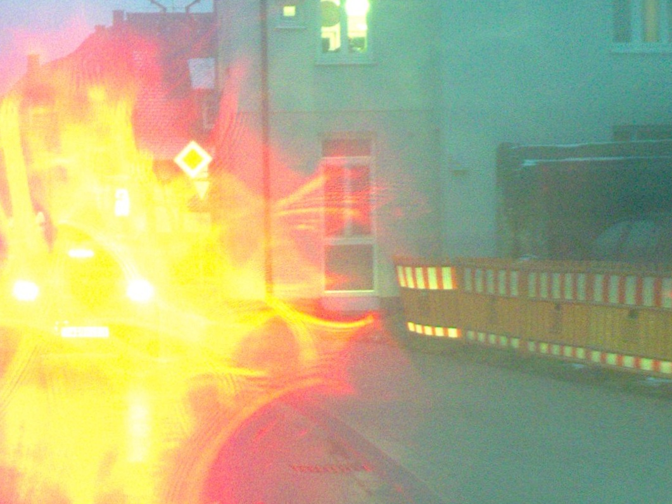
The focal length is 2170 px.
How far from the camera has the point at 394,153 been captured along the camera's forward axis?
3533 centimetres

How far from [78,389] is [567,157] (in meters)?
9.69

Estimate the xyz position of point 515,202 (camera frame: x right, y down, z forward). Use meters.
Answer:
(2.85, -0.79, 34.70)

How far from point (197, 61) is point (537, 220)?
59.4ft

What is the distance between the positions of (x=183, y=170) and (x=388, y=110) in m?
10.5

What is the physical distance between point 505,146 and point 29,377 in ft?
45.0

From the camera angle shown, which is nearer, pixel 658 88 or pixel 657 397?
pixel 657 397

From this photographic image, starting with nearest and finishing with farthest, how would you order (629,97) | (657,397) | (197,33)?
(657,397) < (629,97) < (197,33)

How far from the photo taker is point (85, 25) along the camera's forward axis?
4454cm

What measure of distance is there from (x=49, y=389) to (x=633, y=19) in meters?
15.6

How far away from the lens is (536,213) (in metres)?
28.0

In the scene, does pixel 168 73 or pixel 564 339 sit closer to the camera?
pixel 564 339

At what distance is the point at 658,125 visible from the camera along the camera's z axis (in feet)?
115

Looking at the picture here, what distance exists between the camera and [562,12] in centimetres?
3487

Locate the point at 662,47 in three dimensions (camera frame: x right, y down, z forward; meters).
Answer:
(5.29, -3.29, 35.35)

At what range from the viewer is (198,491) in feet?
147

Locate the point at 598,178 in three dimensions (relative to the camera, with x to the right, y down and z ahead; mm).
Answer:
(3609, -999, 30019)

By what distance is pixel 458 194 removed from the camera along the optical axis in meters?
35.1

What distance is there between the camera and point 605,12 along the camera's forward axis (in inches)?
1378

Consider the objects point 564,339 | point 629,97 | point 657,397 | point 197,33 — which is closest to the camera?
point 657,397

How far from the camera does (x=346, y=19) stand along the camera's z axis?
35.3m

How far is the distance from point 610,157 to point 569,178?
63cm

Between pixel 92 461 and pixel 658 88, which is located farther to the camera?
pixel 658 88
